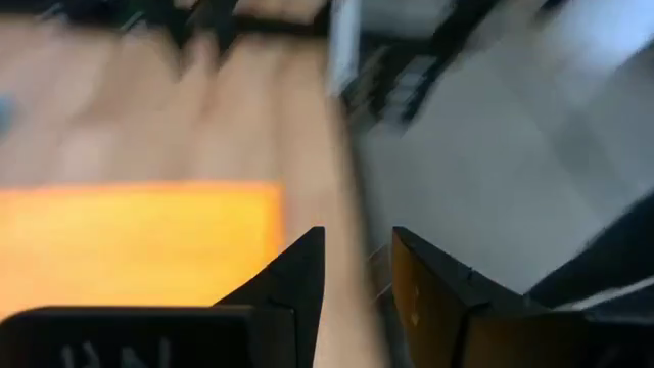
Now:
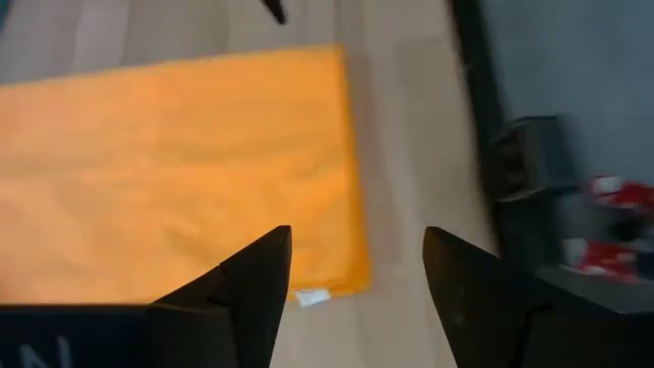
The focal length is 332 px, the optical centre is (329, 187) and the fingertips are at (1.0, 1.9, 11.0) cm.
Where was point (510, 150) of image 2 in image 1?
[375, 263]
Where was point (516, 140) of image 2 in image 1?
[381, 257]
